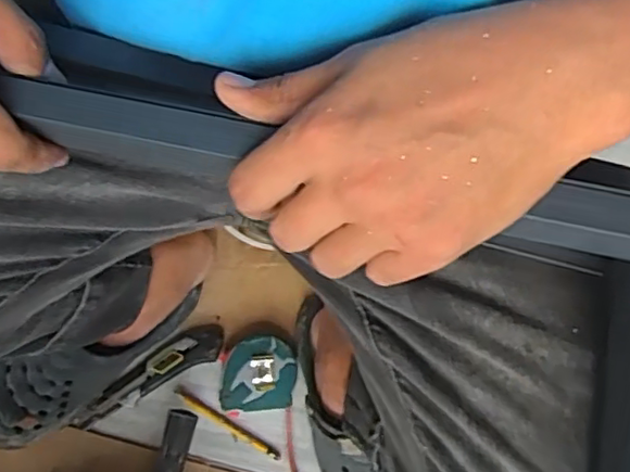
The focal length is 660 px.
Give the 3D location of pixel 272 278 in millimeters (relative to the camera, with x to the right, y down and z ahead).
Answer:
(-48, 47, 735)

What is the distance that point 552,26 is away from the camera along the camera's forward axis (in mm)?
225

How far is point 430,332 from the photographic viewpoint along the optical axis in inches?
14.01

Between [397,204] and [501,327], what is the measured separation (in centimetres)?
13.3

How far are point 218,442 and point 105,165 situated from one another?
42.4 cm

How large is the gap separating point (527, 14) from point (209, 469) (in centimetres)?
59.3

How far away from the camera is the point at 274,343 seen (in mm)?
696

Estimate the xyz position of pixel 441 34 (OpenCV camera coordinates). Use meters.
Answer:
(0.044, -0.070, 0.233)

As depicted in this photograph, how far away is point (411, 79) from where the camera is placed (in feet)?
0.750

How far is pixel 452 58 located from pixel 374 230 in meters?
0.065

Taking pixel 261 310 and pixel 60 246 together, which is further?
pixel 261 310

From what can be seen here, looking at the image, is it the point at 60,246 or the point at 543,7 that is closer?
the point at 543,7

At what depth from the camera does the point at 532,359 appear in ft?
1.060

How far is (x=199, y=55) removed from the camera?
0.294 metres

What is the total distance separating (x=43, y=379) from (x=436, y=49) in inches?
21.76

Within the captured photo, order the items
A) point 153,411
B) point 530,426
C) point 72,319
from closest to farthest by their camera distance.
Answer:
point 530,426 → point 72,319 → point 153,411

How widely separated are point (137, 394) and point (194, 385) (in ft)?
0.201

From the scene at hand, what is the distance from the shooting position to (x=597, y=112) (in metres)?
0.226

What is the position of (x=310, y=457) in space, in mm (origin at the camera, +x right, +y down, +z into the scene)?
(-5, 234, 699)

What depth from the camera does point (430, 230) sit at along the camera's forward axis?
23.4cm

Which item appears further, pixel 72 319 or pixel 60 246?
pixel 72 319

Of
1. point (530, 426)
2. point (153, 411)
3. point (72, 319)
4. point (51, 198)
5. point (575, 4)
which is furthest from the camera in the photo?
point (153, 411)

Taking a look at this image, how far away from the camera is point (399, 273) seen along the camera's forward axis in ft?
0.847
